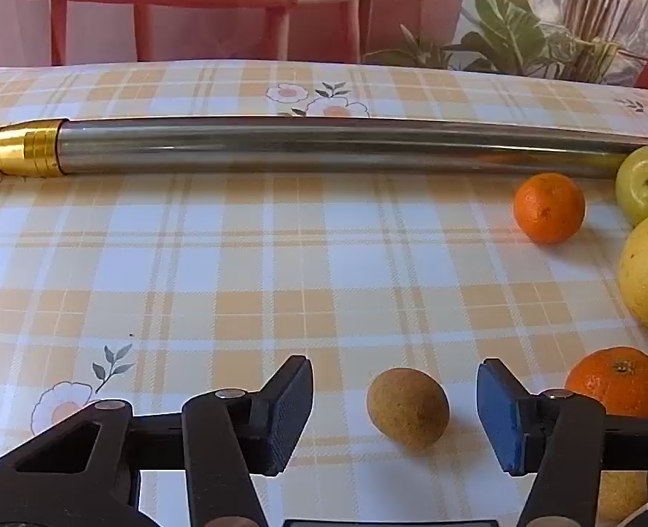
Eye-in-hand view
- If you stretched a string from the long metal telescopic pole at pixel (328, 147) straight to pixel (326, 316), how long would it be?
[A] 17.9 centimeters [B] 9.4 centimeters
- [B]
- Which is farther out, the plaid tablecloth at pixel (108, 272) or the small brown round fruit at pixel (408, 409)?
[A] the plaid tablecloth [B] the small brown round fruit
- [A]
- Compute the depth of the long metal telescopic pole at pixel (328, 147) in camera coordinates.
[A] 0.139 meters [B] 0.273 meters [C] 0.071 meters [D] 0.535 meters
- [B]
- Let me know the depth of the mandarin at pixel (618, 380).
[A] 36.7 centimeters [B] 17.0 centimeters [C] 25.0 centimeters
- [B]
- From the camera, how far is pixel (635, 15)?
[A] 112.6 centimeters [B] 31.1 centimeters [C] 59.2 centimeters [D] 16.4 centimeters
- [C]
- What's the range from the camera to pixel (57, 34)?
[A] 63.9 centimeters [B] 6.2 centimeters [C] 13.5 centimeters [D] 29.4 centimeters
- [A]
